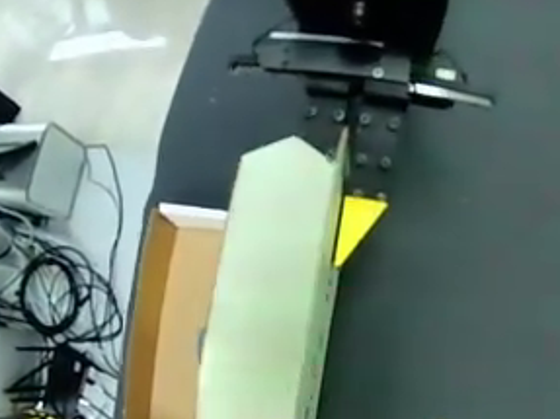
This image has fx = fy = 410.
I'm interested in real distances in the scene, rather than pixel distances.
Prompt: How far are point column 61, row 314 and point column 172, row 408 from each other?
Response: Around 88.9 cm.

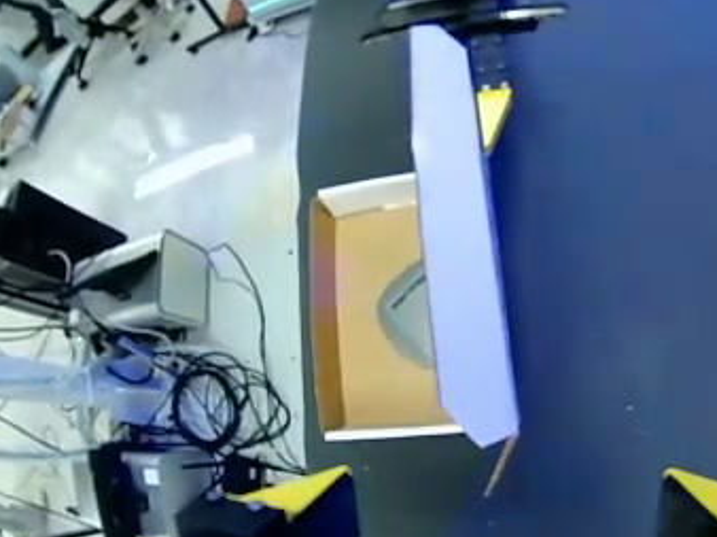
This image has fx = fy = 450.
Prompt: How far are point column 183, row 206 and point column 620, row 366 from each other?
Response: Around 150.9 cm.

